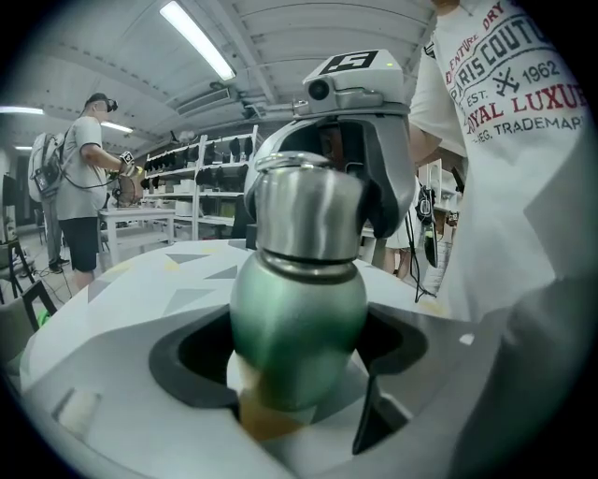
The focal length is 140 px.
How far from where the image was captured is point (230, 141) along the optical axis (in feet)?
5.85

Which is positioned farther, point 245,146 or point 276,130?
point 276,130

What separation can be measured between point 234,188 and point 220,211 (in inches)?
22.60

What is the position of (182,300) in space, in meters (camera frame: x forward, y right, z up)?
(0.147, -0.149, -0.086)

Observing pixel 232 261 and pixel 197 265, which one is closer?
pixel 197 265

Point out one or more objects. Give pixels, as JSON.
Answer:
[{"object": "travel cup", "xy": [296, 313]}]

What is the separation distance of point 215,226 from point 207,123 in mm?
2243

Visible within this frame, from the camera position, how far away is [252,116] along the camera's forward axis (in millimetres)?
2116

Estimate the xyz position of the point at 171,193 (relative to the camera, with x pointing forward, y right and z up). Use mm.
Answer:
(2093, -2335, 812)

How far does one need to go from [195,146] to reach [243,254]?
2.68m

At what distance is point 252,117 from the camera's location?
214.3 centimetres

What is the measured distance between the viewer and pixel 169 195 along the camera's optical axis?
82.34 inches

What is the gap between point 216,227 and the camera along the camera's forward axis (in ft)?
7.99

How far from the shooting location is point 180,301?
0.475 feet

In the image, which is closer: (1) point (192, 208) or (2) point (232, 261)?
(2) point (232, 261)

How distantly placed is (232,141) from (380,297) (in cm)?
231.7

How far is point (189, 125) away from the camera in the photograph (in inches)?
86.65

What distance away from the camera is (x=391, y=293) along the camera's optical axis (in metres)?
0.23
